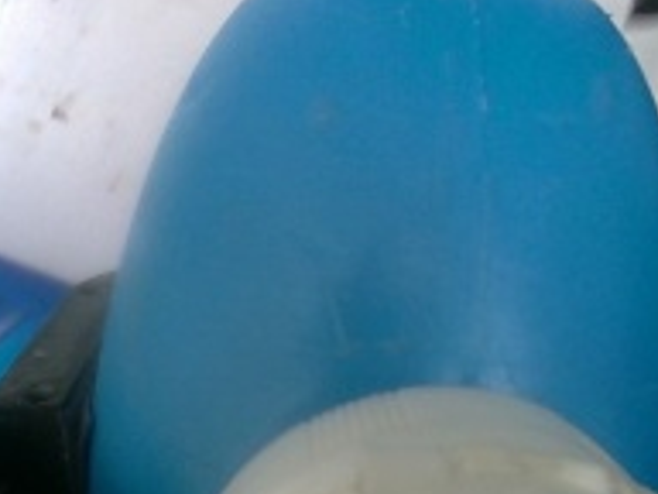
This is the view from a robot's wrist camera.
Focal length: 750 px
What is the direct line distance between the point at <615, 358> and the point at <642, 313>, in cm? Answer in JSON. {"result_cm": 0.6}
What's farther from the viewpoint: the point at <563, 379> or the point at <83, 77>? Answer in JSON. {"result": "point at <83, 77>"}
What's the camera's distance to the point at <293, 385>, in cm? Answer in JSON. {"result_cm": 7.0}
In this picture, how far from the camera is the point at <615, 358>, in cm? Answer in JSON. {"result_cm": 7.4}
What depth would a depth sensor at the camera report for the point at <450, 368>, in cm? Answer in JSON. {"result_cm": 6.8}
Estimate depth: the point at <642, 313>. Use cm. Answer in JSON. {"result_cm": 7.7}
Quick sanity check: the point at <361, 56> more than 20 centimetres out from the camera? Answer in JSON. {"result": false}
